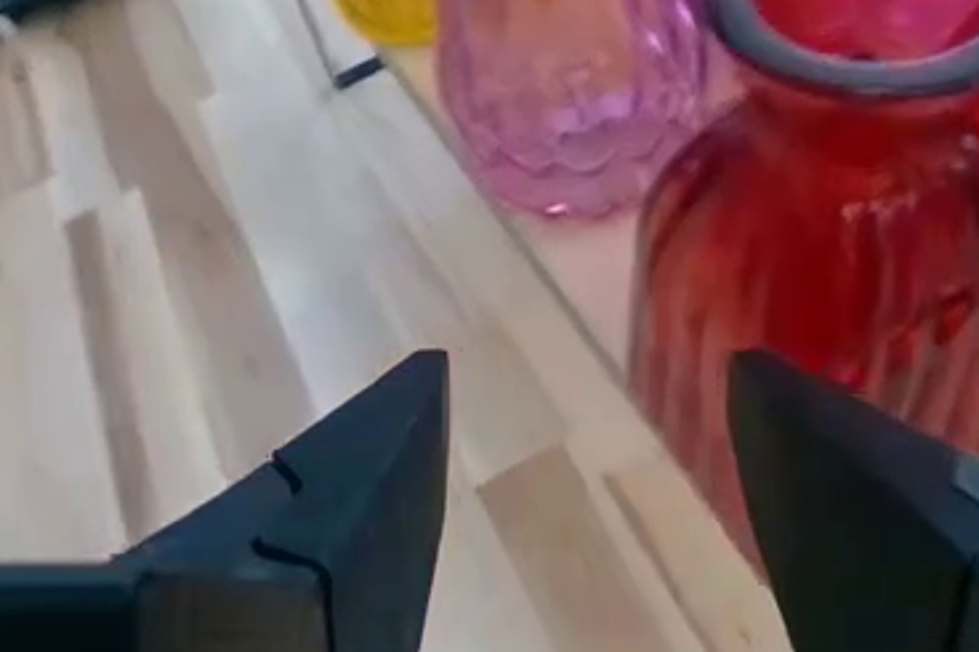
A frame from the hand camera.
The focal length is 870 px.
Robot self-check: advance 2.1 inches in gripper direction; still short of the pink vase at (570, 43)? Write 1 for yes and 0 for no.

1

Teleop check: in the wrist view, should I jog up or down to line up with the pink vase at (570, 43), and how far, in inches?

Up 1.1 inches.

